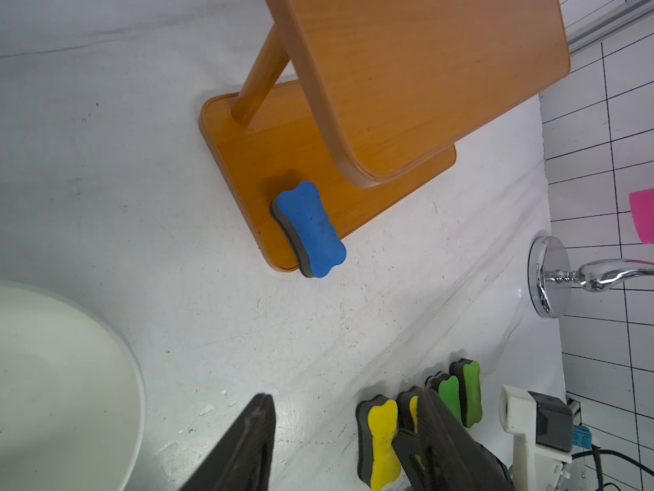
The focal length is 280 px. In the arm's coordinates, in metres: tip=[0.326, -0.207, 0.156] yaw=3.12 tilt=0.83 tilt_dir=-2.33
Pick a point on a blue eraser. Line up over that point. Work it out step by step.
Blue eraser: pixel (298, 212)
Going straight down, the gripper lands at: (228, 335)
Error right in the picture ≈ 0.040 m
Error up in the picture ≈ 0.088 m
Picture right, in the arm's axes = (cos(yaw), sin(yaw)) = (cos(3.12), sin(3.12)) = (-1.000, 0.022)
Picture up, in the arm's axes = (-sin(yaw), cos(yaw)) = (-0.022, -1.000)
Move = error right × picture right + error up × picture up = 0.040 × (-1.000, 0.022) + 0.088 × (-0.022, -1.000) = (-0.042, -0.087) m
New position = tip + move = (0.326, -0.207) + (-0.042, -0.087) = (0.284, -0.294) m
Length of the move = √((-0.042)² + (-0.087)²) = 0.097 m
Lined up to begin with (within 0.02 m)? 0.097 ≥ 0.02, so no
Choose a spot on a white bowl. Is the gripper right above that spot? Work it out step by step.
White bowl: pixel (39, 393)
Going straight down, the gripper lands at: (228, 335)
Error right in the picture ≈ -0.099 m
Error up in the picture ≈ -0.018 m
Picture right, in the arm's axes = (cos(yaw), sin(yaw)) = (cos(3.12), sin(3.12)) = (-1.000, 0.022)
Picture up, in the arm's axes = (-sin(yaw), cos(yaw)) = (-0.022, -1.000)
Move = error right × picture right + error up × picture up = -0.099 × (-1.000, 0.022) + (-0.018) × (-0.022, -1.000) = (0.099, 0.016) m
New position = tip + move = (0.326, -0.207) + (0.099, 0.016) = (0.425, -0.191) m
Length of the move = √(0.099² + 0.016²) = 0.100 m
Lined up (within 0.02 m)? 0.100 ≥ 0.02, so no
